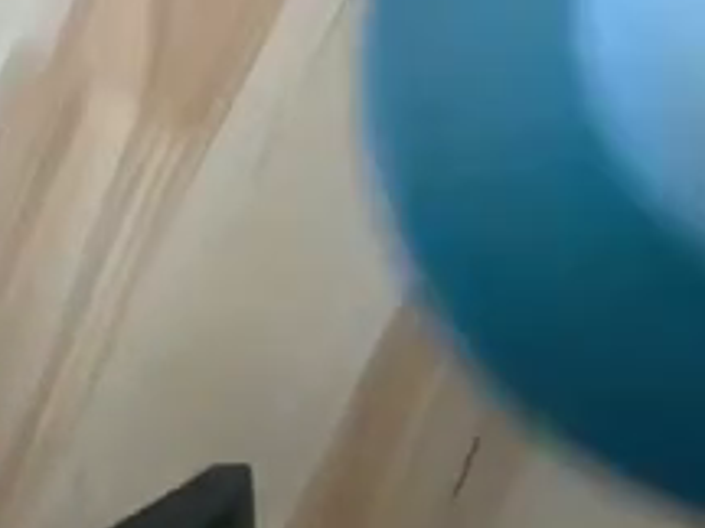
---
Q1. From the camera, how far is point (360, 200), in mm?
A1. 194 mm

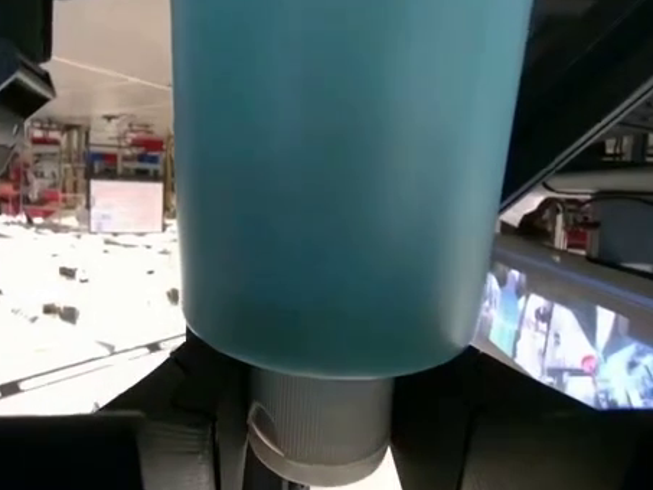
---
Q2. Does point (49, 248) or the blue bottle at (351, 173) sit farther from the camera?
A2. point (49, 248)

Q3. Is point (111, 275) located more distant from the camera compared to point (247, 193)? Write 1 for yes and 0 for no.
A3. 1

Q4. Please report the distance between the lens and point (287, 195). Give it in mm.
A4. 65 mm

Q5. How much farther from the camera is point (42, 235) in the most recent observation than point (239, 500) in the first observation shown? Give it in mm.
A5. 4410 mm

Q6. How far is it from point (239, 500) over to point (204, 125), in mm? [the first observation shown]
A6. 110 mm

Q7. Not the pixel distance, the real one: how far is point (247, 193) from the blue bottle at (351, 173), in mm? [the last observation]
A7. 15 mm

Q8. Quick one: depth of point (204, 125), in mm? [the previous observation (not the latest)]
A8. 200 mm

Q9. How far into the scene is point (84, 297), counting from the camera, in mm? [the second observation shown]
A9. 4136 mm

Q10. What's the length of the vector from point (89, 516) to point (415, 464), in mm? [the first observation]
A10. 62 mm

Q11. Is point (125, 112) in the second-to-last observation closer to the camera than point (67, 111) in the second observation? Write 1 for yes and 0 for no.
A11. 1

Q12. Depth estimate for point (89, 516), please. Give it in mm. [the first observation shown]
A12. 197 mm

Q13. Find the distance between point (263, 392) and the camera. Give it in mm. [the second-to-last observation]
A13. 194 mm

